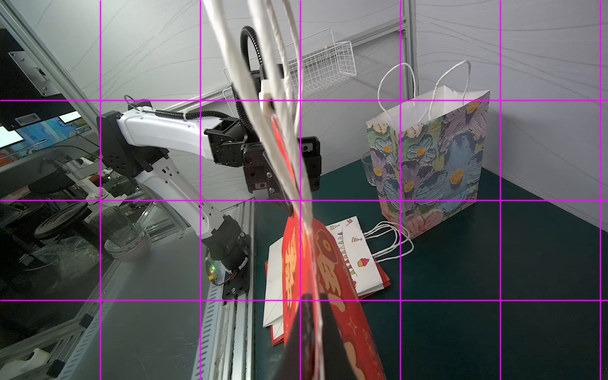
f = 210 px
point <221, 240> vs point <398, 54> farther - point <398, 54>
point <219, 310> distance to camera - 53 centimeters
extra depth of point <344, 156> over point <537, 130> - 40 centimeters
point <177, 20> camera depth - 58 centimeters
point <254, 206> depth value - 85 centimeters
